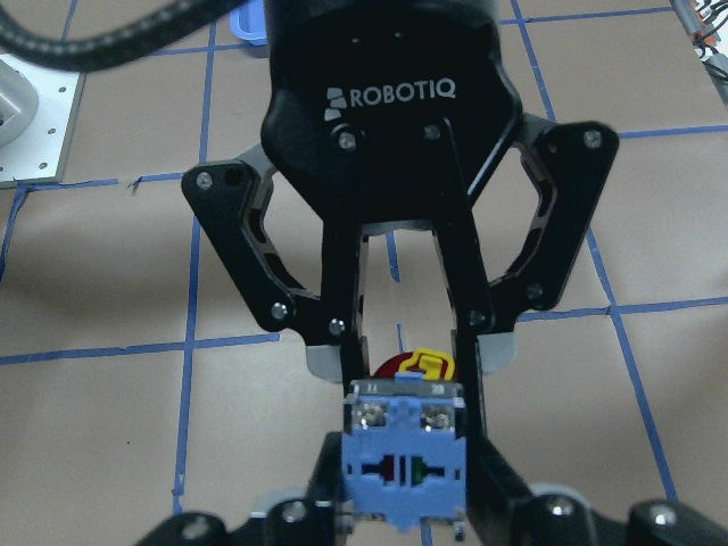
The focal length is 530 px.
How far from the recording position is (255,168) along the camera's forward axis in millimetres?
174

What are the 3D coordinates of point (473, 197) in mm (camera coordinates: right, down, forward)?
(33, -23, 166)

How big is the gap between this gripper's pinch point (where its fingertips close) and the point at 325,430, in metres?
0.403

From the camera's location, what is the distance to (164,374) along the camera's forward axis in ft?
1.899

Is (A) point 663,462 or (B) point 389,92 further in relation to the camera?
(A) point 663,462

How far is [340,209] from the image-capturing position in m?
0.165

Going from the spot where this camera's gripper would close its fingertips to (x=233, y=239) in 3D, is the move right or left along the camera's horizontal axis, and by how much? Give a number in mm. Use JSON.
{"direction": "left", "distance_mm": 56}

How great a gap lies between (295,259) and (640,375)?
0.406 metres

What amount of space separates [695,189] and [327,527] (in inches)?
28.04

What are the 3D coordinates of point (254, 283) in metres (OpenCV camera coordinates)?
(-0.038, 0.005, 0.173)

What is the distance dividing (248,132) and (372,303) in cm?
31.6

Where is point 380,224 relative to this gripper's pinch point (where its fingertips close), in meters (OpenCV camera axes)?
(-0.008, -0.074, 0.008)

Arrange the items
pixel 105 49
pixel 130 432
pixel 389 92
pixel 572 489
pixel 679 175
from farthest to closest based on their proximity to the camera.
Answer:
pixel 679 175, pixel 130 432, pixel 572 489, pixel 389 92, pixel 105 49

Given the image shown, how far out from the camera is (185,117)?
755 millimetres

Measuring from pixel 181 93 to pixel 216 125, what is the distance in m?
0.089

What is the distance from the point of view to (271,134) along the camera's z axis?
0.546ft

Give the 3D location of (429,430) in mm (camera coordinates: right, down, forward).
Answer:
(15, 42, 138)

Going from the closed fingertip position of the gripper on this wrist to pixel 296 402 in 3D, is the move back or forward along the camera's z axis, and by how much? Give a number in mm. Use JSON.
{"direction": "forward", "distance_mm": 399}

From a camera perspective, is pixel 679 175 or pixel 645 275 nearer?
pixel 645 275

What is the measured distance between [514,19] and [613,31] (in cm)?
15.0

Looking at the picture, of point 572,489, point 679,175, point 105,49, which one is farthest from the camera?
point 679,175

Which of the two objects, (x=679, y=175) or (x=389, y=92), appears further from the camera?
(x=679, y=175)

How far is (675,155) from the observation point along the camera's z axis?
689 millimetres

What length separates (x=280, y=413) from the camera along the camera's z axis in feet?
1.817

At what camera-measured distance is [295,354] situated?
584mm

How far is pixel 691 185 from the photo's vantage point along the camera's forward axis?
66.5 centimetres

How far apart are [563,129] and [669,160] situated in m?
0.628
